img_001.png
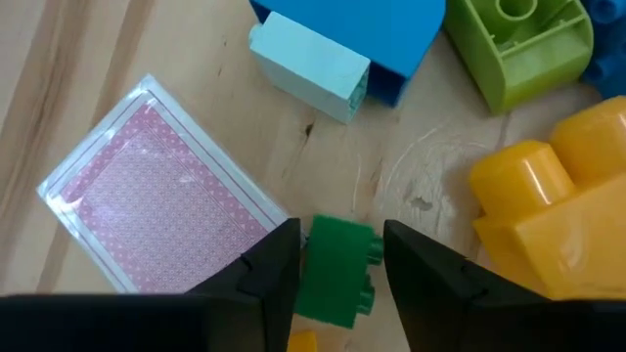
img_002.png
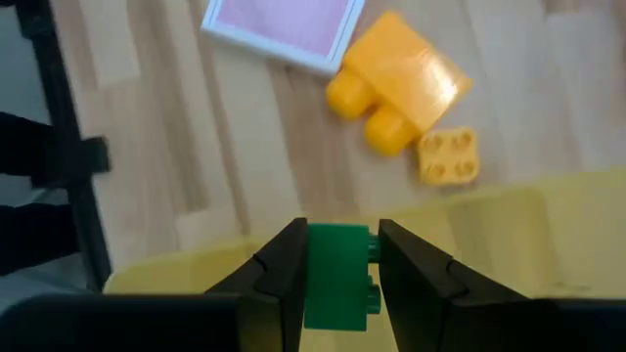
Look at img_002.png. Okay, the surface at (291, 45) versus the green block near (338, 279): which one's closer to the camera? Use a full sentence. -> For the surface at (291, 45) versus the green block near (338, 279), closer to the camera is the green block near (338, 279).
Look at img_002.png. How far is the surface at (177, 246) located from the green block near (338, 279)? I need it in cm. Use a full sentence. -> The distance separating the surface at (177, 246) and the green block near (338, 279) is roughly 16.1 cm.
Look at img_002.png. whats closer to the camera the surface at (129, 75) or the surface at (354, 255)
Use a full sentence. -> Comparing the surface at (129, 75) and the surface at (354, 255), the smaller distance from the camera belongs to the surface at (354, 255).
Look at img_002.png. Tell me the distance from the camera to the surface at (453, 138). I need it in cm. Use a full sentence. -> Judging by eye, the surface at (453, 138) is 17.7 cm from the camera.
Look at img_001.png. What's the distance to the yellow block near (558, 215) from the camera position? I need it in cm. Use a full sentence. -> Measured from the camera, the yellow block near (558, 215) is 9.2 cm away.
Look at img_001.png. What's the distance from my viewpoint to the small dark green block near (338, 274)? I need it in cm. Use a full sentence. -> The z-distance from the camera to the small dark green block near (338, 274) is 10.0 cm.
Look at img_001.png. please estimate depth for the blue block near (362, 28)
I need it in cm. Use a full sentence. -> The depth at the blue block near (362, 28) is 10.2 cm.
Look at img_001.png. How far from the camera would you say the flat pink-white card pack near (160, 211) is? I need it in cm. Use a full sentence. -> The flat pink-white card pack near (160, 211) is at a depth of 11.8 cm.
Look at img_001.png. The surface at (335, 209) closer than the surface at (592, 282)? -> nope
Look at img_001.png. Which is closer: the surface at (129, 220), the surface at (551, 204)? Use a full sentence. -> When the surface at (129, 220) and the surface at (551, 204) are compared by distance to the camera, the closer is the surface at (551, 204).
